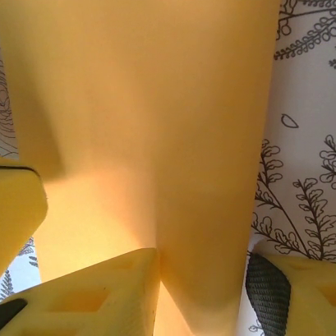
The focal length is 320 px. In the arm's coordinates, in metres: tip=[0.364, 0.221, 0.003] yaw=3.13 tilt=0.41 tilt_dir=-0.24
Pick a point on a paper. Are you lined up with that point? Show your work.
Paper: at (135, 65)
Spot straight below the gripper: (215, 260)
Offset right in the picture ≈ -0.020 m
Offset up in the picture ≈ 0.056 m
Picture right, in the arm's axes = (cos(yaw), sin(yaw)) = (cos(3.13), sin(3.13)) = (-1.000, 0.012)
Picture up, in the arm's axes = (-sin(yaw), cos(yaw)) = (-0.012, -1.000)
Move = offset right · picture right + offset up · picture up = -0.020 · (-1.000, 0.012) + 0.056 · (-0.012, -1.000) = (0.019, -0.056) m
New position = tip + move = (0.364, 0.221) + (0.019, -0.056) = (0.383, 0.165) m
Distance to move = √(0.019² + (-0.056)²) = 0.059 m
Lined up (within 0.02 m)? 0.059 ≥ 0.02, so no
